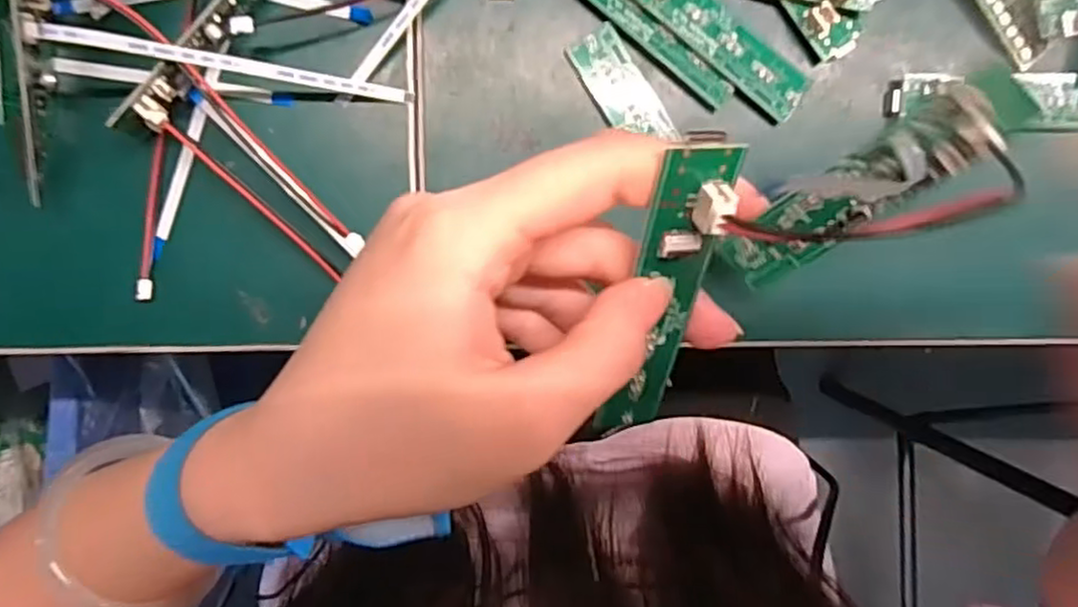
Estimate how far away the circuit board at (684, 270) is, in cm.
16.5
